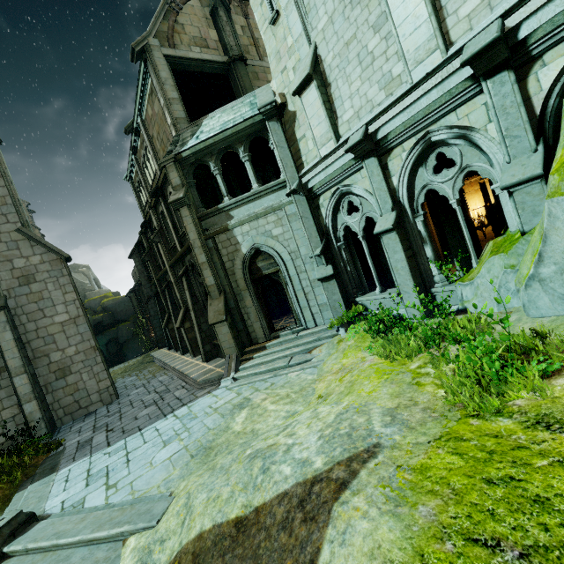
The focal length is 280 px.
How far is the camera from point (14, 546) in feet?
18.1

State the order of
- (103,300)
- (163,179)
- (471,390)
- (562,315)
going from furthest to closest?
(103,300), (163,179), (562,315), (471,390)

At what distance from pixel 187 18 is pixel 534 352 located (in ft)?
63.7

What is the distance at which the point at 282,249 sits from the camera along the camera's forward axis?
11.4m

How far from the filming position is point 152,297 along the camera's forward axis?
24.5 m

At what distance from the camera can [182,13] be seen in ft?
46.3

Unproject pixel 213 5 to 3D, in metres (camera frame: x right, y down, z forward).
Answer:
(-3.49, -14.14, 14.43)

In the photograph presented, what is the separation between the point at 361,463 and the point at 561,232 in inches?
181

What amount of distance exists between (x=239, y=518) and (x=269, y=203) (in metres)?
10.1

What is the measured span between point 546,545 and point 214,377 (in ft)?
34.1

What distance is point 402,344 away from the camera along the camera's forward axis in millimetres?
6668

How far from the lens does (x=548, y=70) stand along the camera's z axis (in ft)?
16.9

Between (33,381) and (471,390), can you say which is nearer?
(471,390)

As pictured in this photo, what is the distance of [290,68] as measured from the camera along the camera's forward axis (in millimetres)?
10125

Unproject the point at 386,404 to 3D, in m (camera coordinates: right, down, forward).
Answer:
(1.73, 2.04, 4.67)

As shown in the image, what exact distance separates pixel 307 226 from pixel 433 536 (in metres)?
9.37

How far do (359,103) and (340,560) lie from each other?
970cm

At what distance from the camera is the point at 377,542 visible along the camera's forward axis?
2521 mm

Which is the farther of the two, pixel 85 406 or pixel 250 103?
pixel 85 406

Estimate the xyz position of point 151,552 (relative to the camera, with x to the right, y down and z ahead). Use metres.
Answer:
(-2.00, 4.15, 4.32)

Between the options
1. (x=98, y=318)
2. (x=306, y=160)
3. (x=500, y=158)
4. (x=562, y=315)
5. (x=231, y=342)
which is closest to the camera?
(x=562, y=315)

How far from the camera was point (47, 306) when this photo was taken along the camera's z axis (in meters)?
13.3
